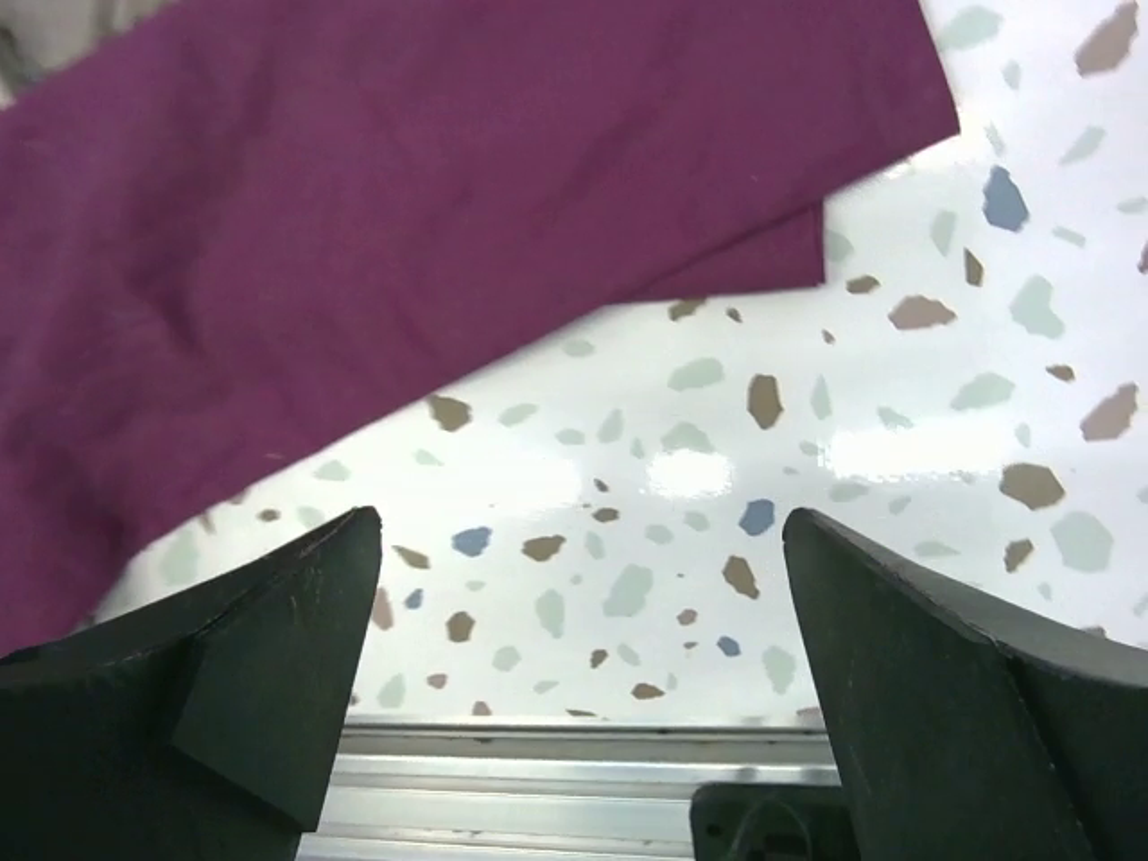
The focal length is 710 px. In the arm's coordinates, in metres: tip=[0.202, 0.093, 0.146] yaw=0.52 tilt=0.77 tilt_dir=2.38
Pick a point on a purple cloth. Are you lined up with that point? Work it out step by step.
Purple cloth: at (284, 214)
Going straight down, the gripper lands at: (679, 439)
Error right in the image: about -0.163 m
Error up in the image: about 0.090 m
Image right, in the arm's axes = (cos(yaw), sin(yaw)) = (cos(0.52), sin(0.52)) = (0.868, 0.497)
Image up, in the arm's axes = (-sin(yaw), cos(yaw)) = (-0.497, 0.868)
Move = error right * image right + error up * image up = -0.163 * (0.868, 0.497) + 0.090 * (-0.497, 0.868) = (-0.186, -0.003) m
New position = tip + move = (0.202, 0.093) + (-0.186, -0.003) = (0.016, 0.090) m
Length of the move = sqrt((-0.186)^2 + (-0.003)^2) = 0.186 m
Lined up (within 0.02 m)? 0.186 >= 0.02, so no
